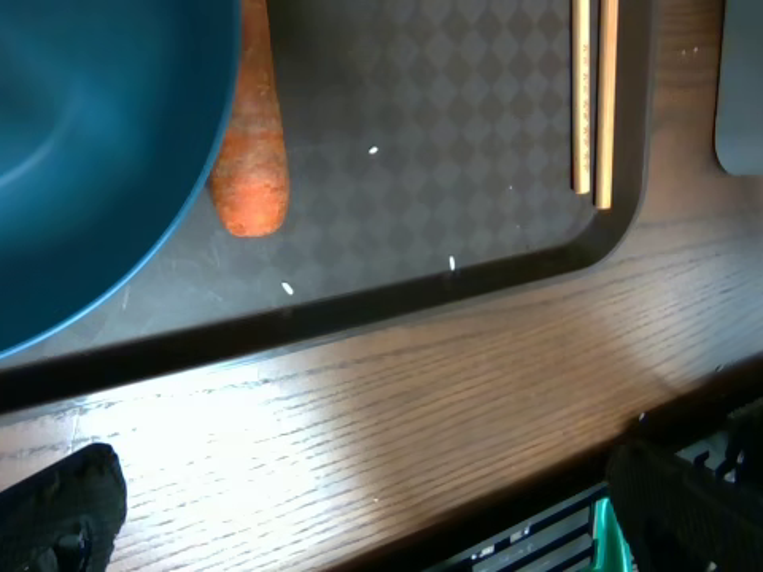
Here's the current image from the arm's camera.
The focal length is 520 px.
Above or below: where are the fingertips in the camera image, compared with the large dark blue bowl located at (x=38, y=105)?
In the camera image, the fingertips are below the large dark blue bowl located at (x=38, y=105).
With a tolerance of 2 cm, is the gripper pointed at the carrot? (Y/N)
N
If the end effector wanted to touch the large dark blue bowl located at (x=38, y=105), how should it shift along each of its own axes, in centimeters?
Go 10.6 cm to the left, 5.2 cm up and 10.7 cm forward.
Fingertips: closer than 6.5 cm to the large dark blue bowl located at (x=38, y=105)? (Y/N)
N
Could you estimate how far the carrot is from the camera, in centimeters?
About 17.5 cm from the camera.
